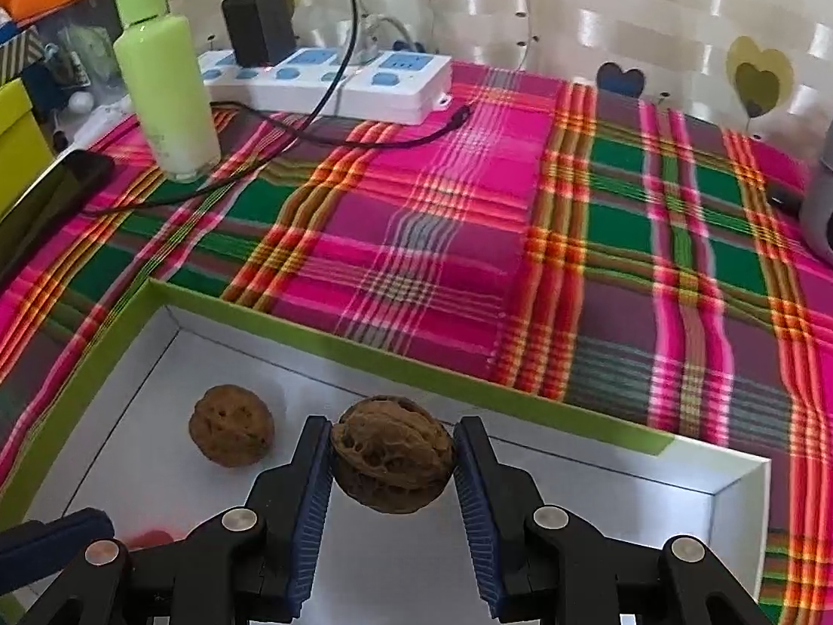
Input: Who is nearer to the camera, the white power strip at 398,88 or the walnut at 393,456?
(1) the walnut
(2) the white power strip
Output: 1
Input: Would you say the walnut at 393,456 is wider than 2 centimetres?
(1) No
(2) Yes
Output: 2
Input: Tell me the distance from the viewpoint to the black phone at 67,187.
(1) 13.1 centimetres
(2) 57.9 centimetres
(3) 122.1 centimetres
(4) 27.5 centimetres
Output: 4
